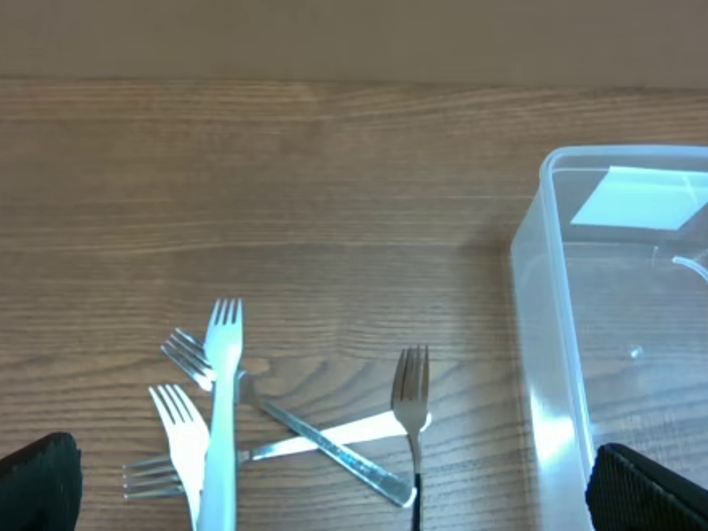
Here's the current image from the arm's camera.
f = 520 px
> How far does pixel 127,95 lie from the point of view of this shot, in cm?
~45.6cm.
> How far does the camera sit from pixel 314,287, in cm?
~38.3cm.
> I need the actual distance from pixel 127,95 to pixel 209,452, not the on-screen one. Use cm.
~31.9cm.
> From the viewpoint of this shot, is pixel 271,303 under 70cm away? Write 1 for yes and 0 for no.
1
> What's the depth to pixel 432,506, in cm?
~32.2cm.
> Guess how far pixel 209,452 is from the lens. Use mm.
~321mm.
